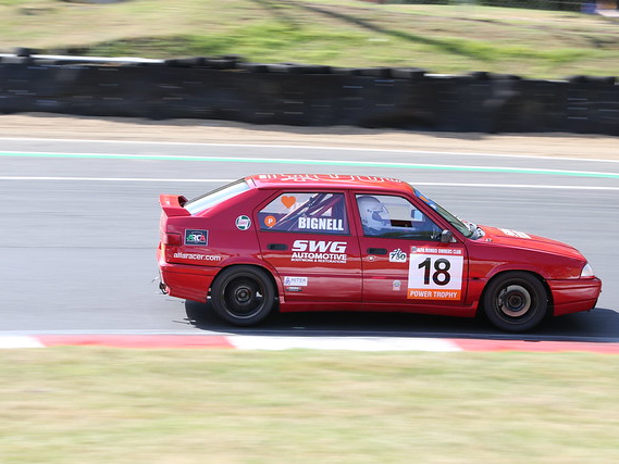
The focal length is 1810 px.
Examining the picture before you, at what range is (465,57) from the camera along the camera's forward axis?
47.4m

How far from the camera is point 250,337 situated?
1518cm

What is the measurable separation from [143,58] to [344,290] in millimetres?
28782

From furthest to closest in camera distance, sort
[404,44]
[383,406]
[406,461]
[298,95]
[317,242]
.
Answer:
[404,44] → [298,95] → [317,242] → [383,406] → [406,461]

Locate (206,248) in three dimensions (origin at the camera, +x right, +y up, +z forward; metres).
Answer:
(-0.89, -0.14, 15.52)

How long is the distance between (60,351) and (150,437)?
152 inches

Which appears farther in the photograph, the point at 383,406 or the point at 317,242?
the point at 317,242

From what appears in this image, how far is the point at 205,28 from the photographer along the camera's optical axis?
47932mm

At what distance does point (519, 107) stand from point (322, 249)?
2335cm

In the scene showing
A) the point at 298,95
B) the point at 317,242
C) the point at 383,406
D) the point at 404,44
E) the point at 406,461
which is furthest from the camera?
the point at 404,44

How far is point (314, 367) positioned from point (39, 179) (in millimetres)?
15161

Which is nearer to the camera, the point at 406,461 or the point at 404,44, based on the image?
the point at 406,461

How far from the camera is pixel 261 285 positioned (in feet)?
51.6

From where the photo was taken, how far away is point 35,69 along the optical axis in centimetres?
3586

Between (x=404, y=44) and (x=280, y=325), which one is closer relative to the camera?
(x=280, y=325)

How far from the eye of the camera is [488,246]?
15.9m

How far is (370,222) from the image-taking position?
1578 cm

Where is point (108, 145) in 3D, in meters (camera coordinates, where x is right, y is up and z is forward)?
(-3.71, 1.60, 33.35)

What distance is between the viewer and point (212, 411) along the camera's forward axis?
411 inches

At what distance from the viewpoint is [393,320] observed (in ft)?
54.8

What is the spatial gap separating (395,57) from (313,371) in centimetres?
3449

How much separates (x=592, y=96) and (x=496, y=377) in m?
26.5

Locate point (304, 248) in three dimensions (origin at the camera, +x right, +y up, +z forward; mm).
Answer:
(-47, -140, 15556)
